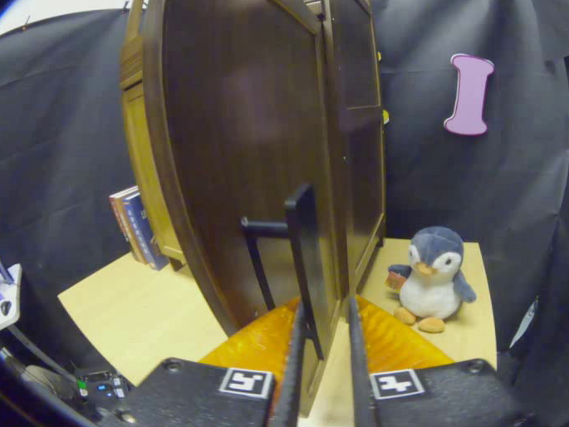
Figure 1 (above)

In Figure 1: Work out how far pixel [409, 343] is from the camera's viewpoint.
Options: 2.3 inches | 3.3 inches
3.3 inches
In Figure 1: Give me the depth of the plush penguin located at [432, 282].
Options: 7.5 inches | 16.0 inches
16.0 inches
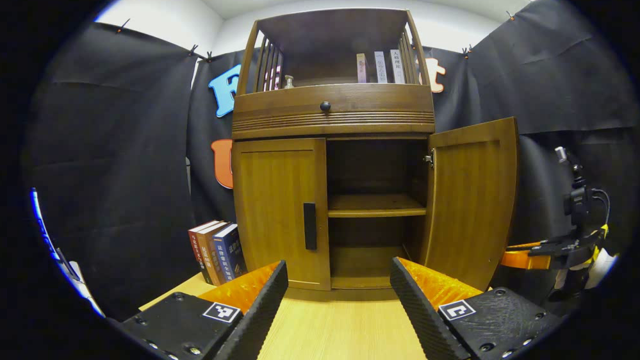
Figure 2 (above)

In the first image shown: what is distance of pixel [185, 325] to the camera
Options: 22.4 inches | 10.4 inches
22.4 inches
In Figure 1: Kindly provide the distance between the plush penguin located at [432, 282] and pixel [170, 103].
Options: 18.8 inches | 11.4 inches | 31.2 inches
18.8 inches
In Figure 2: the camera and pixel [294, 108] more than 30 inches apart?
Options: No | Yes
No
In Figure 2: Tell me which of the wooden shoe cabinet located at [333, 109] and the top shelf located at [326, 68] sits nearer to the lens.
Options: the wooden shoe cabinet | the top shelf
the wooden shoe cabinet
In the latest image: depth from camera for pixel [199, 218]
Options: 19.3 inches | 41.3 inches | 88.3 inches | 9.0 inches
41.3 inches
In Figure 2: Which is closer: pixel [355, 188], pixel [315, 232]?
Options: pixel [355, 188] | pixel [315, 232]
pixel [315, 232]
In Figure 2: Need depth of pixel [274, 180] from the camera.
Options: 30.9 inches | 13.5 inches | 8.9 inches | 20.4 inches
20.4 inches
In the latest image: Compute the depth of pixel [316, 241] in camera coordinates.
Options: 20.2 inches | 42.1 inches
20.2 inches
